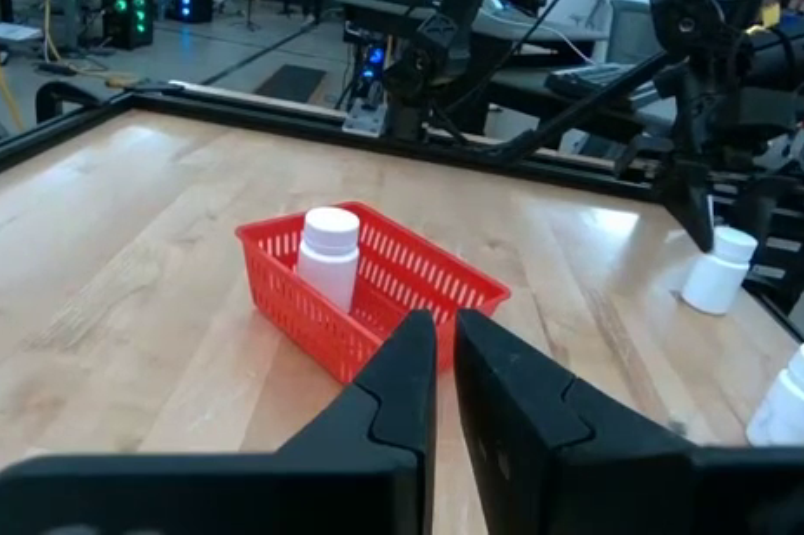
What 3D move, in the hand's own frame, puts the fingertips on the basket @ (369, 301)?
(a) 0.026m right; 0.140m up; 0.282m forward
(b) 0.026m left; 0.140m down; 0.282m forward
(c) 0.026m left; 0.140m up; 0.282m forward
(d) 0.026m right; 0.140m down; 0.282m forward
(b) 0.026m left; 0.140m down; 0.282m forward
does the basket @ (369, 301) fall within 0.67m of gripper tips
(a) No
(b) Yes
(b) Yes
